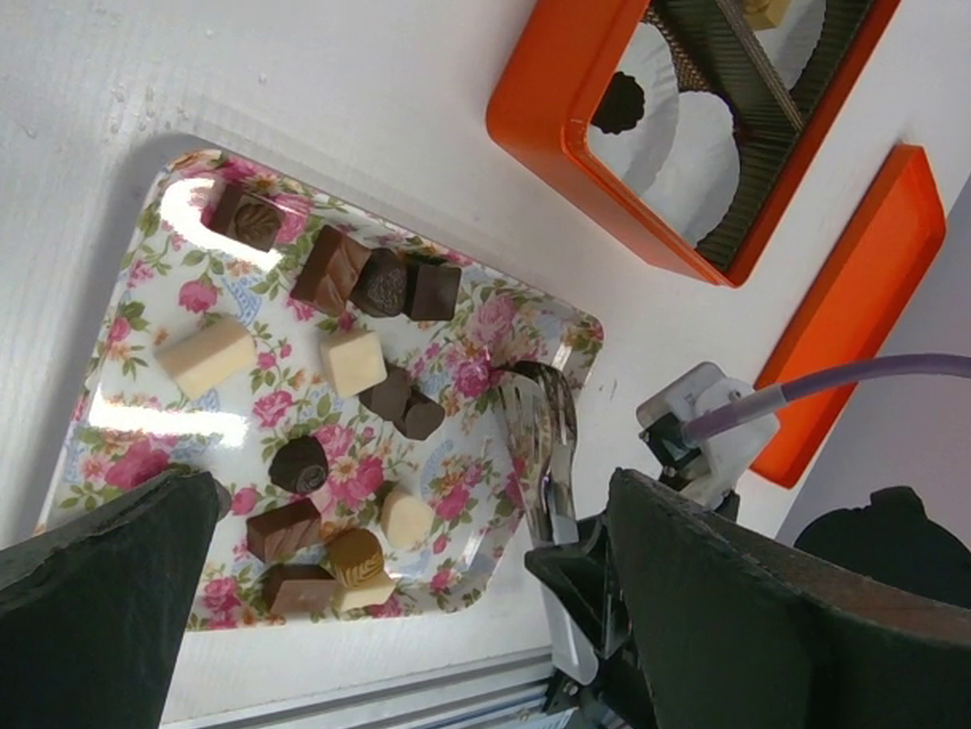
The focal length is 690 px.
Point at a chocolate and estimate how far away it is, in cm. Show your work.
Position in the image: (338, 256)
Edges: (314, 306), (348, 236)
Span in the image = √((348 − 314)² + (306 − 236)²) = 78 px
Physical span ≈ 3.4 cm
Depth = focal length × physical span ÷ span in the image = 690 × 3.4 ÷ 78 = 30.1 cm
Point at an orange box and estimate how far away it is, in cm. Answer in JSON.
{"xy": [530, 115], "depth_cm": 31.1}
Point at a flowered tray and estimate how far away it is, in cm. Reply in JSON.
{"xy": [196, 278], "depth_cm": 27.7}
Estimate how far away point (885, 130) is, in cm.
59.2
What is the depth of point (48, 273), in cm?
24.6
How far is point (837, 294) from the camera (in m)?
0.663
